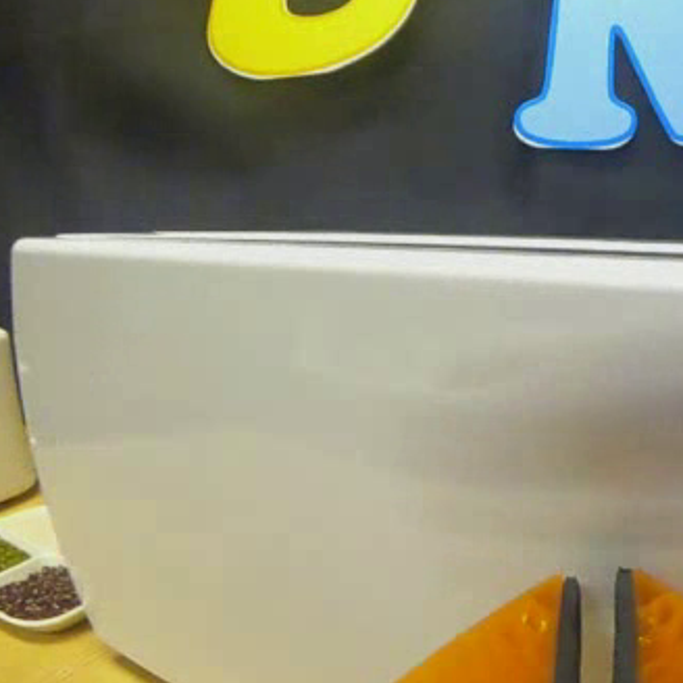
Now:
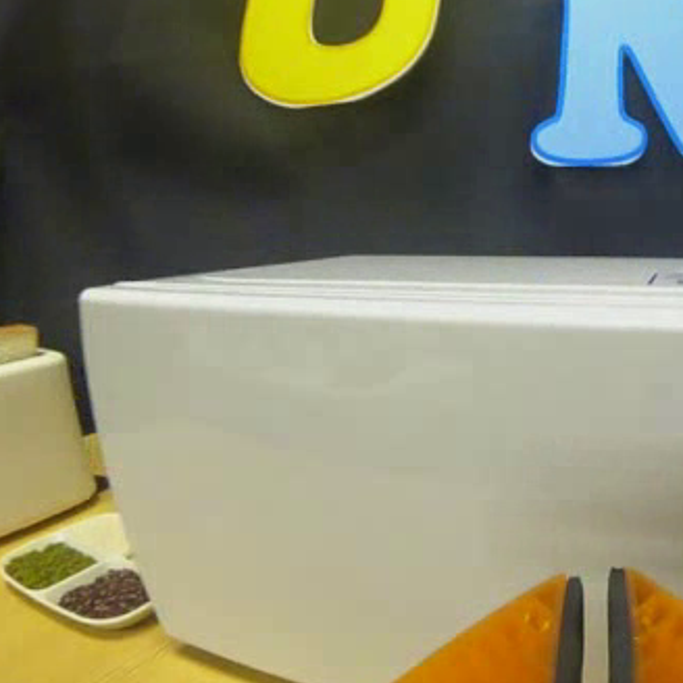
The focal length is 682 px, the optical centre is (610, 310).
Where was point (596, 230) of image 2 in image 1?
[579, 216]
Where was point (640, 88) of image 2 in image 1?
[631, 70]
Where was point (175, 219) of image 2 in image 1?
[136, 197]
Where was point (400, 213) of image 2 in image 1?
[371, 194]
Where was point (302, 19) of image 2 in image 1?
out of view
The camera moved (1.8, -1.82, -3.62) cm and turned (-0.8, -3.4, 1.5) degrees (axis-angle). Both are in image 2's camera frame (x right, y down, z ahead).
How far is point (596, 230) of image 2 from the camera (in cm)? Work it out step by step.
In image 1: (579, 216)
Lens distortion: too large to triangulate
Depth: about 65.7 cm
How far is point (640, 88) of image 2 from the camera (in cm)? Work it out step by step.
In image 1: (631, 70)
Lens distortion: too large to triangulate
Depth: about 64.3 cm
